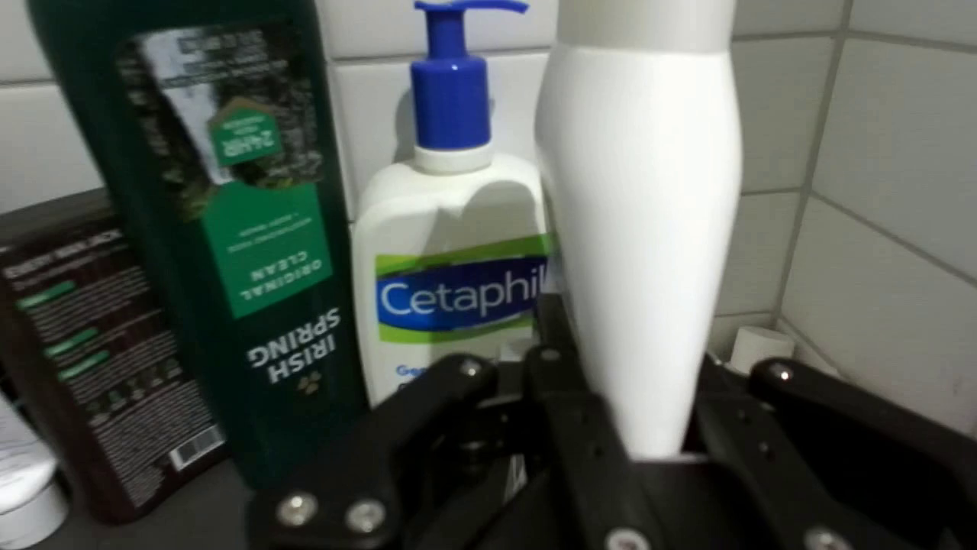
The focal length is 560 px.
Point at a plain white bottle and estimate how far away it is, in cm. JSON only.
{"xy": [640, 198], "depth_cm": 10.4}
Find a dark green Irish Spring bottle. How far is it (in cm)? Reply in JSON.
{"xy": [222, 229], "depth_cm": 20.2}
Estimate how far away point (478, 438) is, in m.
0.12
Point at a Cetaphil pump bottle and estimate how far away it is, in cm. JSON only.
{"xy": [449, 222], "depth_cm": 21.6}
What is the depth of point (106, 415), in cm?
23.4
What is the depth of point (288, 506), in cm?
8.2
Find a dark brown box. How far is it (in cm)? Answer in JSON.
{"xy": [108, 360], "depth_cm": 23.0}
